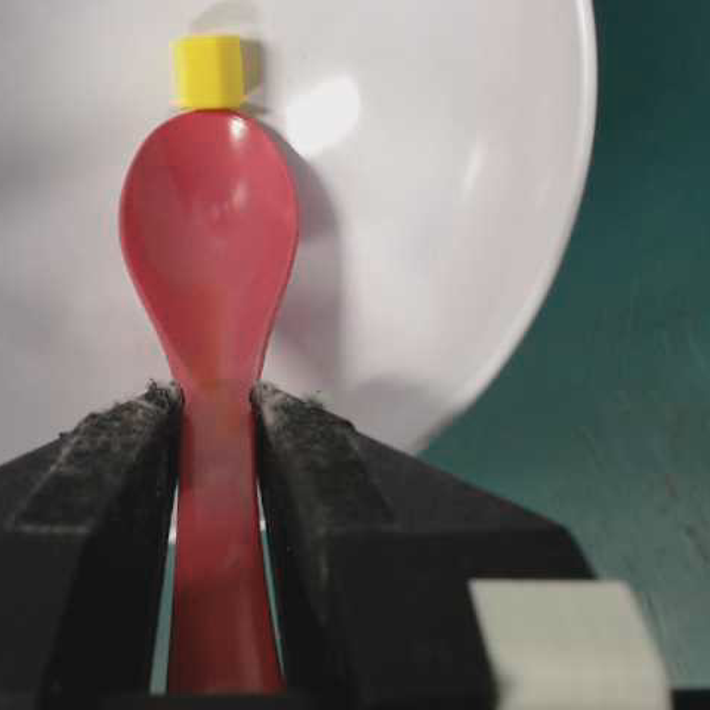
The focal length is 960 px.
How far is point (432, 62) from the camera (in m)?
0.189
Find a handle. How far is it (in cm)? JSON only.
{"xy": [213, 490], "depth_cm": 15.3}
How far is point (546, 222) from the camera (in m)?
0.158
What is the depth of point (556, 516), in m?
0.227
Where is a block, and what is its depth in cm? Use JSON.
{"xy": [207, 71], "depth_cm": 20.6}
